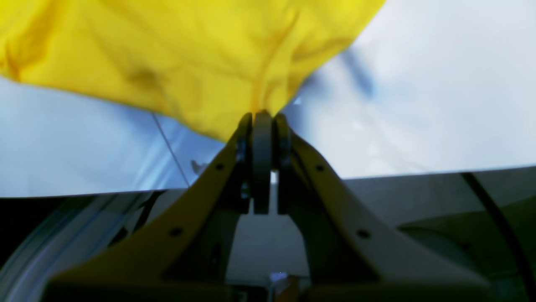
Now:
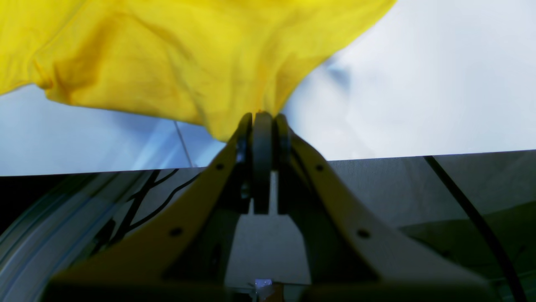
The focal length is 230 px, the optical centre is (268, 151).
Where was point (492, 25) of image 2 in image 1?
[519, 26]
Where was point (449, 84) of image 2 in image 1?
[468, 95]
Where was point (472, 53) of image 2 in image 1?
[495, 59]
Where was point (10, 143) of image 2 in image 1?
[12, 168]
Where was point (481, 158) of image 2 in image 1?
hidden
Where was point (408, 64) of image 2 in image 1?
[418, 74]
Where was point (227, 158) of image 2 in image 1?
on the gripper
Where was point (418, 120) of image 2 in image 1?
[432, 133]
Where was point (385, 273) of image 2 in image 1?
on the gripper
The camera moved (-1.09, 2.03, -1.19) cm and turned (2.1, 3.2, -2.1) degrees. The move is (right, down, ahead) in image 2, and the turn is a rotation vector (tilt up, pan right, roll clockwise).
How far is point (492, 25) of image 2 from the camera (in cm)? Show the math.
Match in image 1: (519, 26)
Lens distortion: too large to triangulate
Depth by eye ≈ 13.0 cm
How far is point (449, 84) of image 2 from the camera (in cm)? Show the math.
Match in image 1: (468, 95)
Lens distortion: small
With the camera's turn undone = (468, 95) rotated by (-2.1, -3.2, 2.1) degrees = (447, 113)
Disparity in y = 113 - 84 = 29 px
Pixels from centre = 113 - 151 = -38 px
Depth = (focal length · move down - pixels from centre · move ahead) / disparity = (230 · 2.03 - (-38) · (-1.19)) / 29 = (466.9 - 45.22) / 29 = 421.68 / 29 = 14.5 cm
